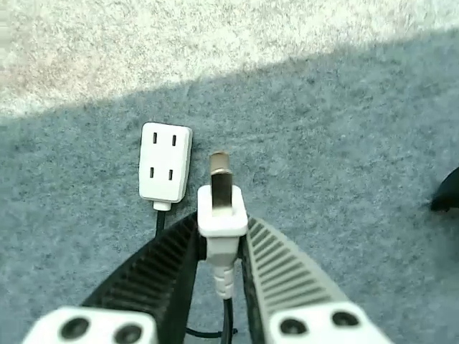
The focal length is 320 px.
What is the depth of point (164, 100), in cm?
22.1
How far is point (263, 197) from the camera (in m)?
0.233
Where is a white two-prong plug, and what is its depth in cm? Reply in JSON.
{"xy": [221, 216], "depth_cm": 11.4}
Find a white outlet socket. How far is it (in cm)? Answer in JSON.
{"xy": [165, 162], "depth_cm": 20.5}
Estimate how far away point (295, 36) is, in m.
0.224
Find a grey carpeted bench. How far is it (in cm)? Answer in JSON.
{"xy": [343, 142], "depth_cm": 23.4}
